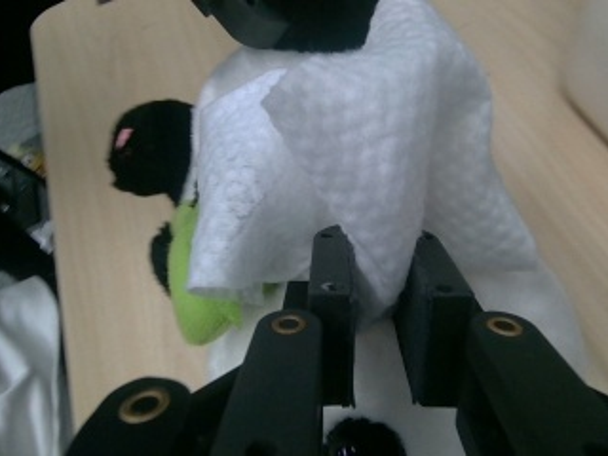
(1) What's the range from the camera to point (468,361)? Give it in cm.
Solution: 7.0 cm
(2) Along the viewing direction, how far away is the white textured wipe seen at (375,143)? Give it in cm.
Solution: 8.1 cm
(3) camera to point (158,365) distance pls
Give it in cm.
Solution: 24.1 cm
